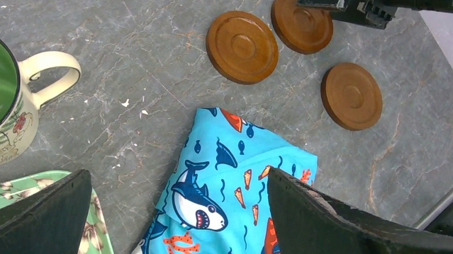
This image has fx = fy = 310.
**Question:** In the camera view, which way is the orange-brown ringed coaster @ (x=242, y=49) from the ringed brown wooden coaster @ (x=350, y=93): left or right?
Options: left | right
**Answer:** left

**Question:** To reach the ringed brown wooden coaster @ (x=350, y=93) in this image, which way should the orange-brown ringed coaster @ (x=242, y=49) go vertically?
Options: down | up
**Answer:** down

